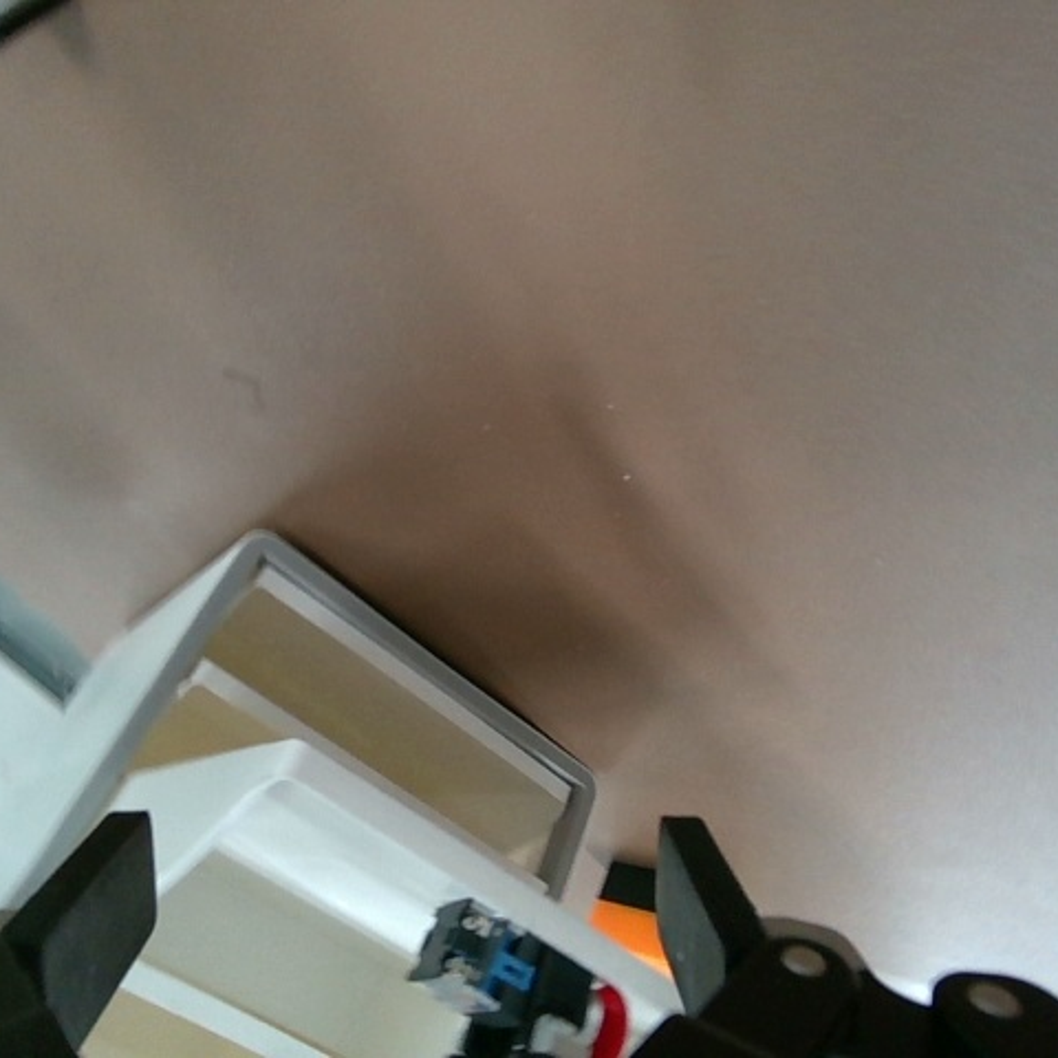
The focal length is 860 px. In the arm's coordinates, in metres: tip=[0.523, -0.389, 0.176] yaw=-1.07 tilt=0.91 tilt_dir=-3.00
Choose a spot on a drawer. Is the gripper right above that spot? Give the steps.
Drawer: pixel (408, 706)
Going straight down, the gripper lands at: (666, 303)
Offset right in the image ≈ -0.100 m
Offset up in the image ≈ -0.318 m
Image right, in the arm's axes = (cos(yaw), sin(yaw)) = (cos(-1.07), sin(-1.07)) = (0.480, -0.877)
Image up, in the arm's axes = (-sin(yaw), cos(yaw)) = (0.877, 0.480)
Move = offset right × image right + offset up × image up = -0.100 × (0.480, -0.877) + (-0.318) × (0.877, 0.480) = (-0.327, -0.065) m
Target = tip + move = (0.523, -0.389) + (-0.327, -0.065) = (0.196, -0.454) m
Length of the move = √((-0.327)² + (-0.065)²) = 0.333 m
Lined up (within 0.02 m)? 0.333 ≥ 0.02, so no
